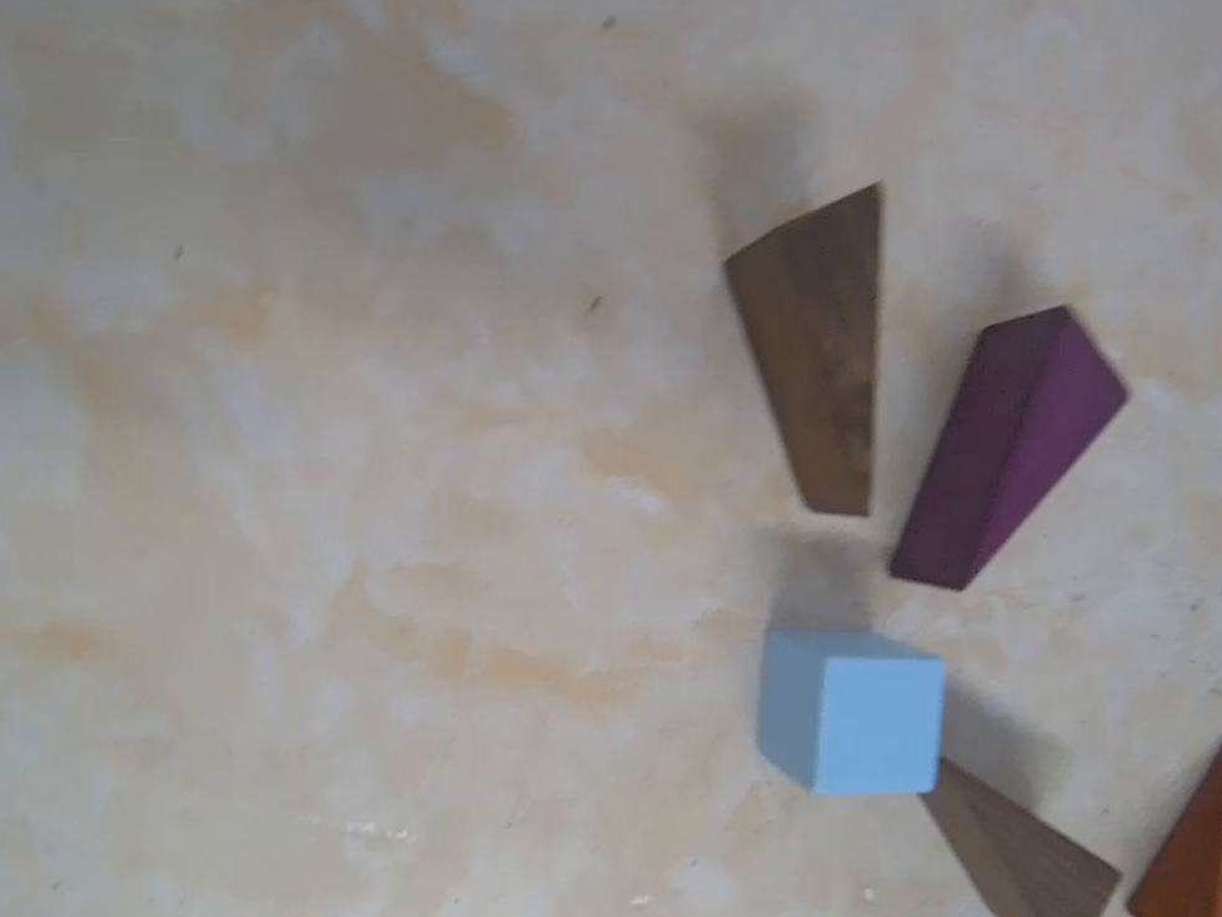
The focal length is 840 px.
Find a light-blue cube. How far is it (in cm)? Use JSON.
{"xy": [851, 715], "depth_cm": 18.3}
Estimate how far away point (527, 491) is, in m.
0.191
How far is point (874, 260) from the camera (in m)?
0.172
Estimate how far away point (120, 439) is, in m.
0.171
